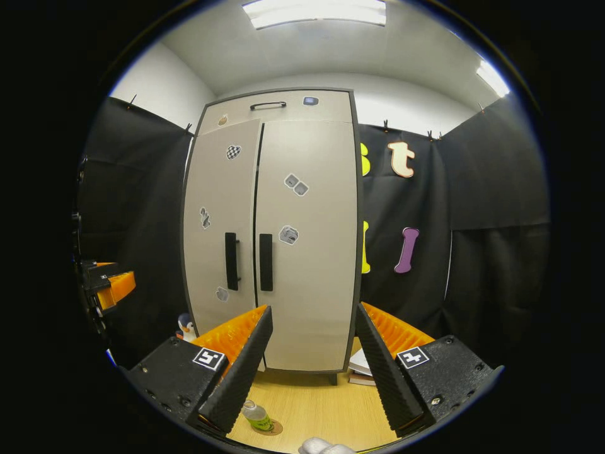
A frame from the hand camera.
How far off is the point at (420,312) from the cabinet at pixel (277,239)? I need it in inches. approximately 44.7 inches
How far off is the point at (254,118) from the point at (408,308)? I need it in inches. approximately 53.3 inches
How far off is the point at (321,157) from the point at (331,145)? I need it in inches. approximately 2.1 inches
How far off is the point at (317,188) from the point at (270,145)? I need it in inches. approximately 7.5 inches
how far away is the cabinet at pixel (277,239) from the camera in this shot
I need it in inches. approximately 17.6 inches
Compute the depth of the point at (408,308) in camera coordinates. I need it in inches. approximately 37.7 inches
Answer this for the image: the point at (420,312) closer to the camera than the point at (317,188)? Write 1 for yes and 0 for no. 0
